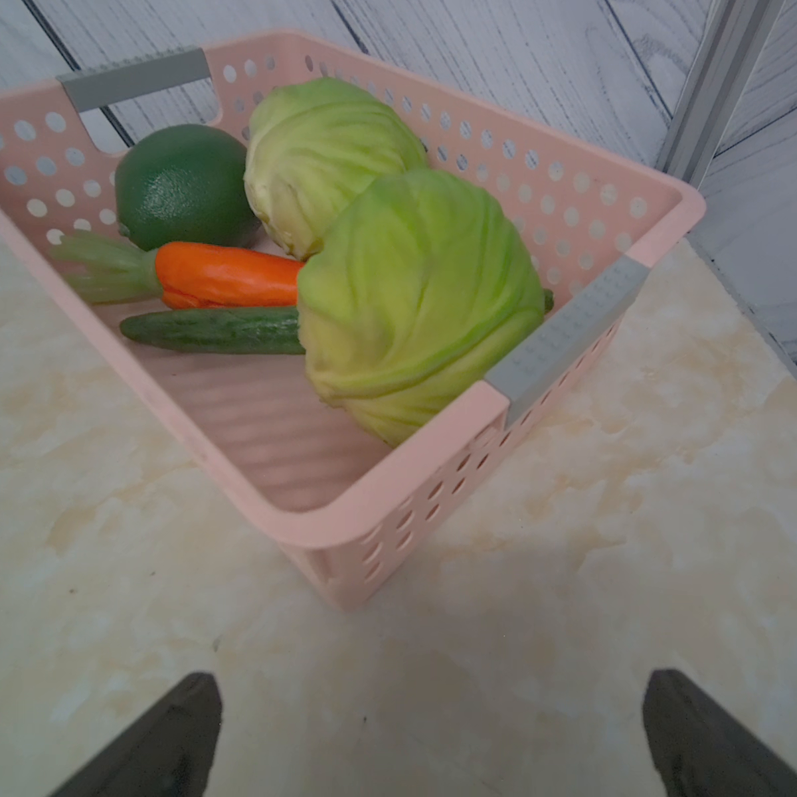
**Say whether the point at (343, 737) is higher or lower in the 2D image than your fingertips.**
lower

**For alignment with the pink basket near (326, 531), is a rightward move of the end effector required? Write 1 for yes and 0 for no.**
0

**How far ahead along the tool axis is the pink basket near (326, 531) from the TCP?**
0.8 centimeters

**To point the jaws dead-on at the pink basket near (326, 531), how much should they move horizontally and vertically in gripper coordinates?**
2.2 centimeters left, 2.7 centimeters up

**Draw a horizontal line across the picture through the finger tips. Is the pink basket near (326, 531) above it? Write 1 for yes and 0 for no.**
1

